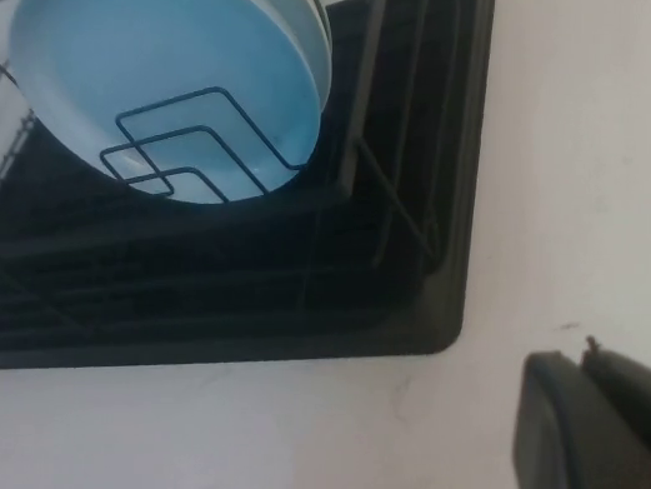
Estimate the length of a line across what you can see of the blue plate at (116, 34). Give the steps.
True span ~ 18.3 cm
Opposite edges: (20, 3), (314, 144)
Span in pixels = sqrt((314 - 20)**2 + (144 - 3)**2) = 326 px
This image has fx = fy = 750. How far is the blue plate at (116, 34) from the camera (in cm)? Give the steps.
Depth = focal length * true span / span in pixels = 750 * 18.3 / 326 = 42.1 cm
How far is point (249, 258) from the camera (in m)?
0.45
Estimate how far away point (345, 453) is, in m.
0.38
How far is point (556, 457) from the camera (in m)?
0.09
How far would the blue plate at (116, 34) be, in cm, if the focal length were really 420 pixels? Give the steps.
Depth = focal length * true span / span in pixels = 420 * 18.3 / 326 = 23.6 cm
